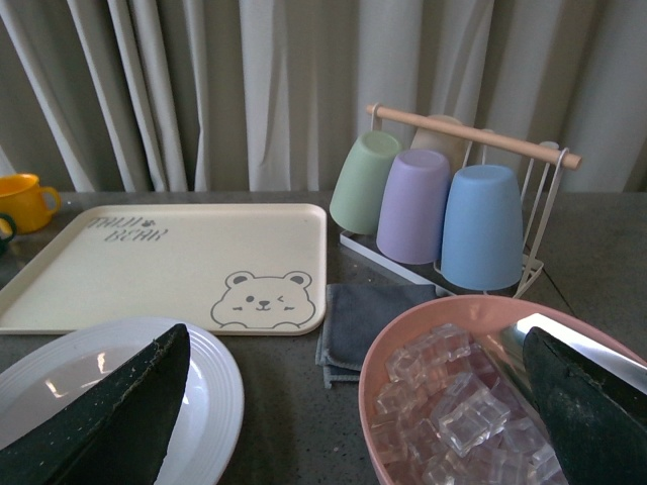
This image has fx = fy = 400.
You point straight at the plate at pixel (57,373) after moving 0.25 meters left and 0.21 meters down.
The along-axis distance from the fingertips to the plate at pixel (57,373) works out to 0.18 meters.
